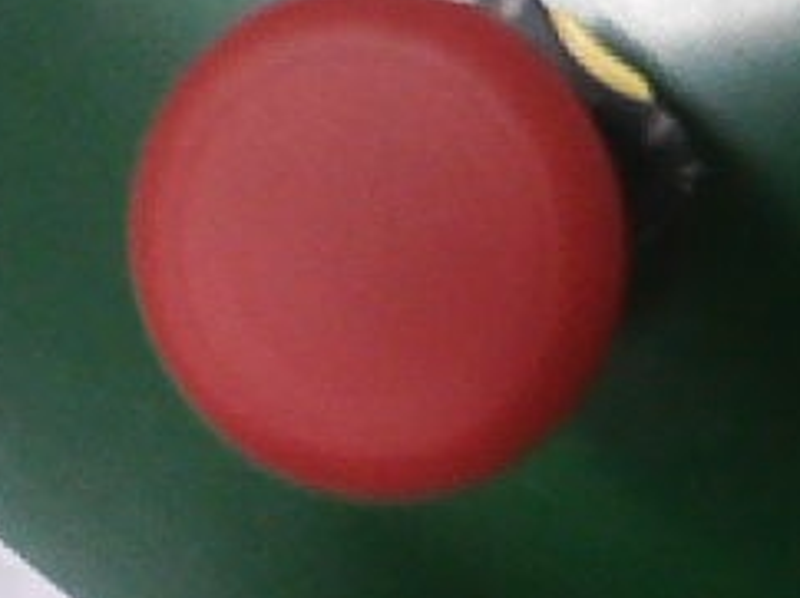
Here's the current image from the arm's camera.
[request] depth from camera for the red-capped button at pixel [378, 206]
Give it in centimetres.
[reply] 11.1 centimetres
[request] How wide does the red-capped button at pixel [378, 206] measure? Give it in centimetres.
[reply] 3.5 centimetres
